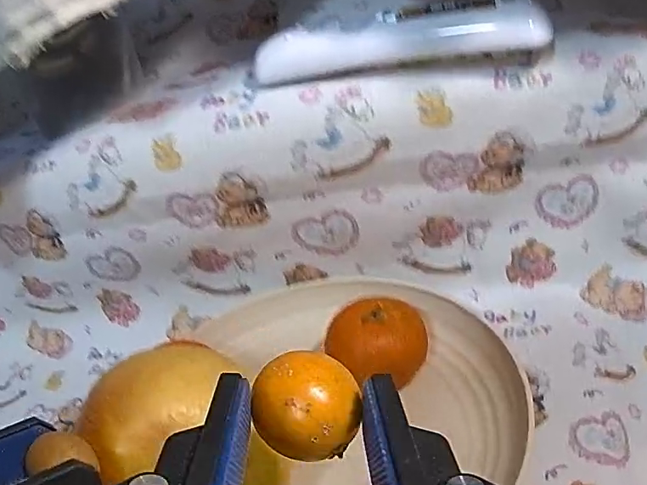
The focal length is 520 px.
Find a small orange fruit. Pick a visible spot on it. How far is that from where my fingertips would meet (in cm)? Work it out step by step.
Where the fingertips would meet: pixel (310, 396), depth ≈ 12.9 cm
Small orange fruit: pixel (306, 405), depth ≈ 12.0 cm
Forward = object depth - fingertip depth = 12.0 - 12.9 = -0.9 cm
Right of the fingertips ≈ -0.1 cm
Down from the fingertips ≈ 0.0 cm
Straight-line distance = √(forward² + right² + down²) = √((-0.9)² + (-0.1)² + 0.0²) = 0.9 cm
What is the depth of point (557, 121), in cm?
21.5
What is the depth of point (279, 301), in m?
0.301
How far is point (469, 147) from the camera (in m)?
0.230
